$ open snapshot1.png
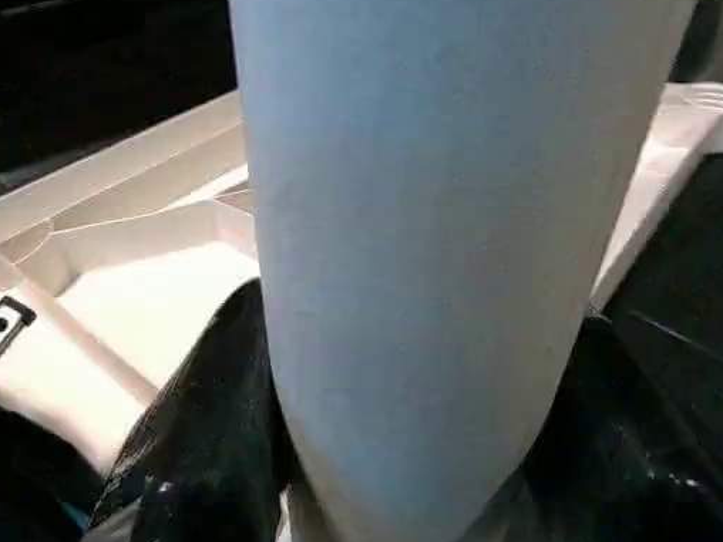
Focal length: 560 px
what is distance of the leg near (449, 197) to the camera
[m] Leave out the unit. 0.048
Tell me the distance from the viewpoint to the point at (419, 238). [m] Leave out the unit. 0.051
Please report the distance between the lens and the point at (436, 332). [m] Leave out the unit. 0.057
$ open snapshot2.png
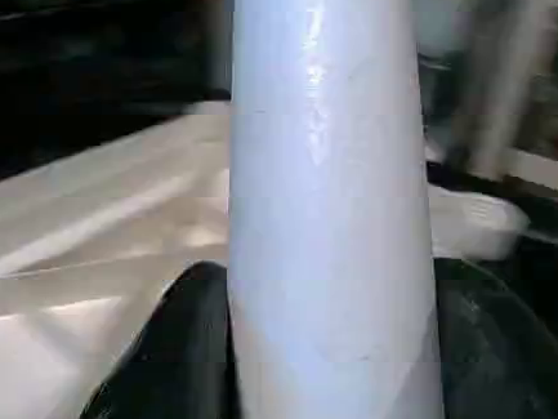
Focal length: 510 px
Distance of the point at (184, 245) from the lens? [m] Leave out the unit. 0.375
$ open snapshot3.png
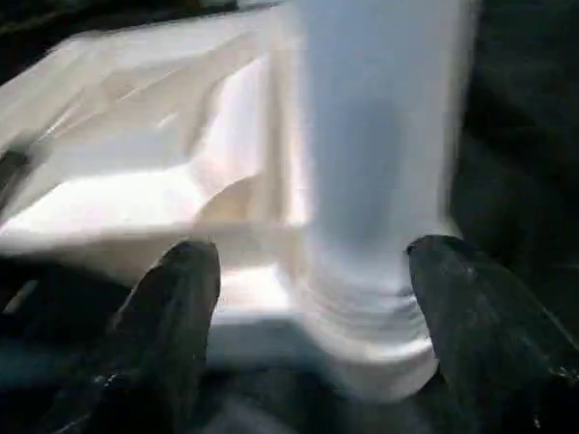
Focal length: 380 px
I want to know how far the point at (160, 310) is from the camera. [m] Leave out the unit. 0.067
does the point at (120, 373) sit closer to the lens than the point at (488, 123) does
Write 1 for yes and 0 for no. 1
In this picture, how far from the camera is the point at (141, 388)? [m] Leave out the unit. 0.055
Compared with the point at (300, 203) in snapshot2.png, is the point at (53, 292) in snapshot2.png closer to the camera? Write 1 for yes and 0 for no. 0
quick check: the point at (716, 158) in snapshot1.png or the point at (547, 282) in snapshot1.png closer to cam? point at (547, 282) in snapshot1.png
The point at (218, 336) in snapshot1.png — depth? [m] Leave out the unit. 0.073
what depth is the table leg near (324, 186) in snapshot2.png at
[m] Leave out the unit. 0.088
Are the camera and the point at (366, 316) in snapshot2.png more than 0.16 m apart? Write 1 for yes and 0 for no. 0
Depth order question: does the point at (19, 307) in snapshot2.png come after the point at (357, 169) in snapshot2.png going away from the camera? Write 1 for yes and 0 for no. 1
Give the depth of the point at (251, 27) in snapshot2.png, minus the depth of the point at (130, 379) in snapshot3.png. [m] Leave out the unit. 0.048
